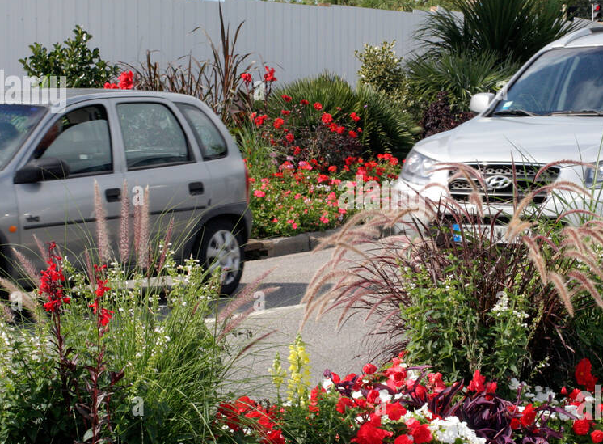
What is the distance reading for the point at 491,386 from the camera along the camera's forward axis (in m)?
4.99

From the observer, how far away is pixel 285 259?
12.3m

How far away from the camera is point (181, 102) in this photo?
10.0 metres

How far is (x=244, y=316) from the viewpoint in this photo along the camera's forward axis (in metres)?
4.62

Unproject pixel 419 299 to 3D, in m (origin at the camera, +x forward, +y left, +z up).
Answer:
(5.40, -0.57, -0.38)

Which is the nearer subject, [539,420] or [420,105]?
[539,420]

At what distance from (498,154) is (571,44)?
282 centimetres

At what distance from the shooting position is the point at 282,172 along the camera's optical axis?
13998 millimetres

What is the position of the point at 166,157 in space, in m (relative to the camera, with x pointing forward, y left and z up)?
(9.63, 1.15, 0.55)

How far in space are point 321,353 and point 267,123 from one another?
840 cm

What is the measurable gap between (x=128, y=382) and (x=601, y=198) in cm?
375

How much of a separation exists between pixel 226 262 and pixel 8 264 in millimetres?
1789

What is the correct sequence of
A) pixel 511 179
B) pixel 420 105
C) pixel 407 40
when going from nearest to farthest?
pixel 511 179
pixel 420 105
pixel 407 40

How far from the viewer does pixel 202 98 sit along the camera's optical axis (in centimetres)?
1613

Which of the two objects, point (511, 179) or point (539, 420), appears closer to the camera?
point (539, 420)

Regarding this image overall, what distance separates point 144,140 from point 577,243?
5244 mm

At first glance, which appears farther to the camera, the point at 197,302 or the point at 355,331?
the point at 355,331

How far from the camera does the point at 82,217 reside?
8.81m

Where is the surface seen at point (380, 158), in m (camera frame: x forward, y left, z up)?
(15.31, -1.08, 0.87)

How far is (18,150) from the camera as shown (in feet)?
28.8

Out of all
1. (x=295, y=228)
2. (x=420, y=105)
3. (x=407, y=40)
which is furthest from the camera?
(x=407, y=40)

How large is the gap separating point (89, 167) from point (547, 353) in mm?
4765

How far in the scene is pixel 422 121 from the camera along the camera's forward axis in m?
19.2
